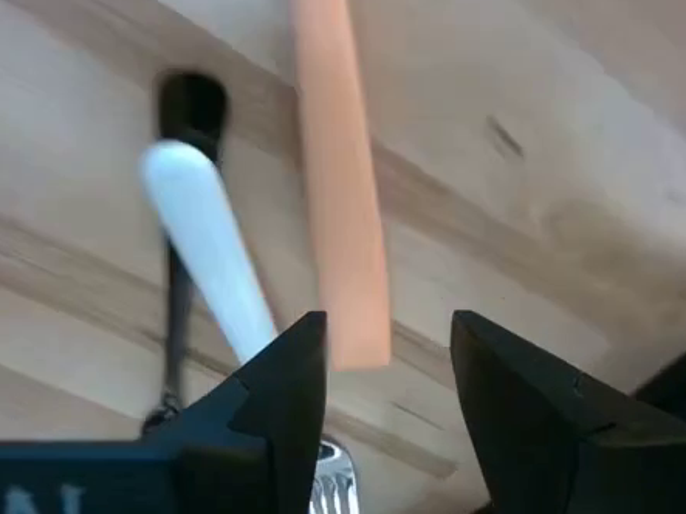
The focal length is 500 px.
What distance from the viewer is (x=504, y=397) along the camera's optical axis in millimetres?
81

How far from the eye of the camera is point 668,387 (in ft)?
0.53

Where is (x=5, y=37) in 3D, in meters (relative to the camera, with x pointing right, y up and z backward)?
(-0.079, 0.051, -0.118)

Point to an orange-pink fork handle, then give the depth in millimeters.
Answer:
[336, 178], 129 millimeters

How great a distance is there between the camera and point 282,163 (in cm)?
13.1

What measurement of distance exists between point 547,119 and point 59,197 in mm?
130

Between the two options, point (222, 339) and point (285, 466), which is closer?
point (285, 466)

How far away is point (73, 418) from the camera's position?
18.2cm

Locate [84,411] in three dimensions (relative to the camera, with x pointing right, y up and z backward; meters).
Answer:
(-0.091, -0.054, -0.180)

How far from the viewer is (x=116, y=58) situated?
0.393 feet

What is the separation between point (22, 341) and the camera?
16.5 centimetres

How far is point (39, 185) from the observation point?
137 millimetres

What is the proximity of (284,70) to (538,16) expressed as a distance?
0.194 feet

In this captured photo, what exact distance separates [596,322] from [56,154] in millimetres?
161

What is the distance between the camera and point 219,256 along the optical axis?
138 mm

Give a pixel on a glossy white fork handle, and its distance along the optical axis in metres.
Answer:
[214,243], 0.136 metres

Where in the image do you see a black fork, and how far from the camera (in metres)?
(189, 102), 0.122 metres

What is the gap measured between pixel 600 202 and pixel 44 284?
0.16m

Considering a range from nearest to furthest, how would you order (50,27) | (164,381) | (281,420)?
(281,420), (50,27), (164,381)

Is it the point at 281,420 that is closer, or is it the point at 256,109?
the point at 281,420
